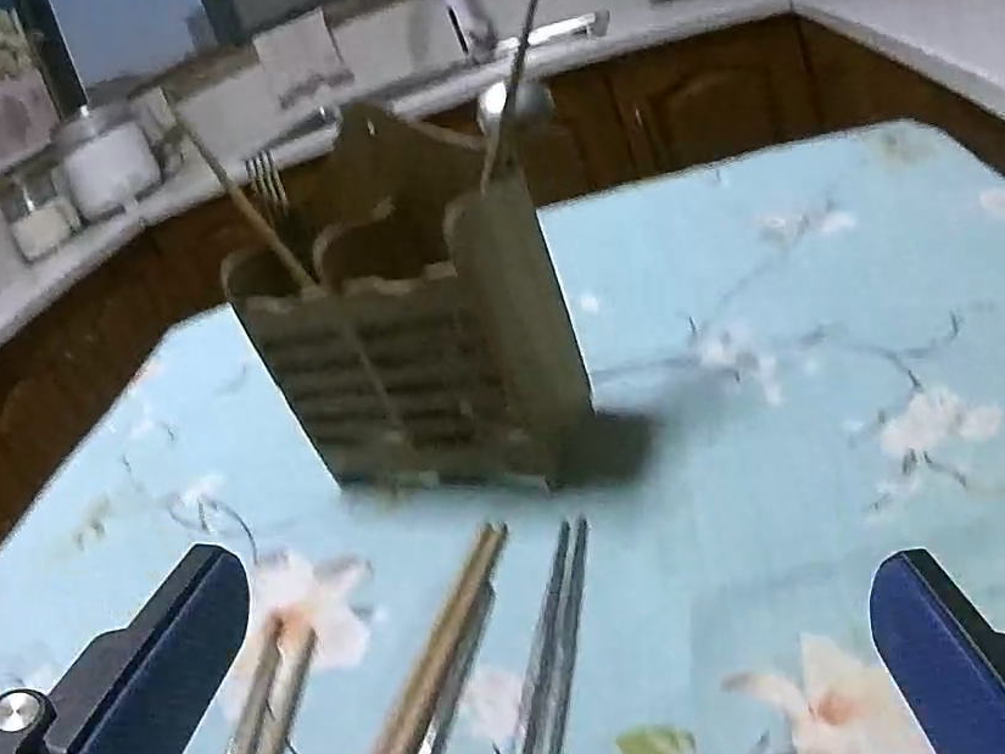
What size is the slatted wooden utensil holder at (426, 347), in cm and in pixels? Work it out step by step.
True size ≈ 18.1 cm
Edge pixels: (342, 132), (453, 478)
Size in the image = sqrt((453 - 342)^2 + (478 - 132)^2) = 363 px
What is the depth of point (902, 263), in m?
0.406
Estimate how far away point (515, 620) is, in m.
0.278
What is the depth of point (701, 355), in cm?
39.8
